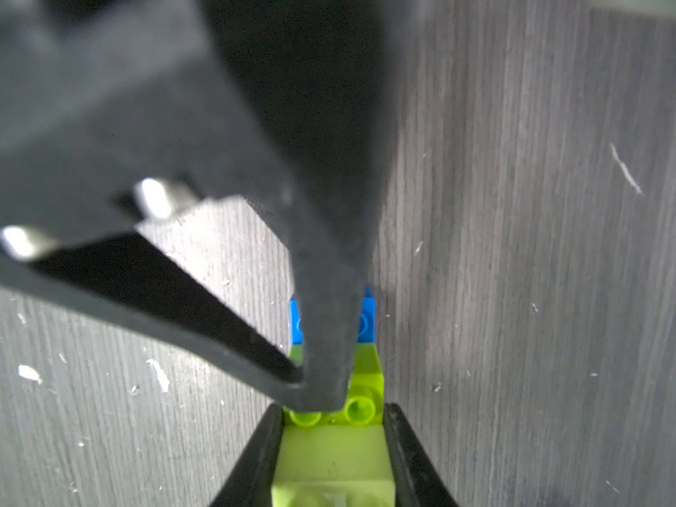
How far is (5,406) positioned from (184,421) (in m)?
0.086

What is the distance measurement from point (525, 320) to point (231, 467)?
0.492ft

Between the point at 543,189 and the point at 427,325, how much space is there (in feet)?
0.227

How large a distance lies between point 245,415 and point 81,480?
0.092m

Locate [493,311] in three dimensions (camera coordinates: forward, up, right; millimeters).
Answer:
(120, -23, 67)

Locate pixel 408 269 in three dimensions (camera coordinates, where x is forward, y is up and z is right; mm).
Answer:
(119, -6, 30)

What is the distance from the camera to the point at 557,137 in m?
0.109

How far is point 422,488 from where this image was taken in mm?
60

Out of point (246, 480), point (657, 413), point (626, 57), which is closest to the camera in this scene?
point (246, 480)

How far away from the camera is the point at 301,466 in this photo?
0.250 ft

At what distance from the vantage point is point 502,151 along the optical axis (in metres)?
0.110

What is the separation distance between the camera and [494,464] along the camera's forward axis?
0.132 meters

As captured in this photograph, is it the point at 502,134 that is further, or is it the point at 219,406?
the point at 219,406

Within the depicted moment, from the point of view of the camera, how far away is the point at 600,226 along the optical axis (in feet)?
0.374

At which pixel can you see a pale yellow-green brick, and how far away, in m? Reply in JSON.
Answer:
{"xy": [332, 456], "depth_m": 0.079}

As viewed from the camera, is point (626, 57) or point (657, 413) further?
point (657, 413)

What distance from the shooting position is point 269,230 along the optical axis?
0.389 ft

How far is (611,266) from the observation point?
0.116m
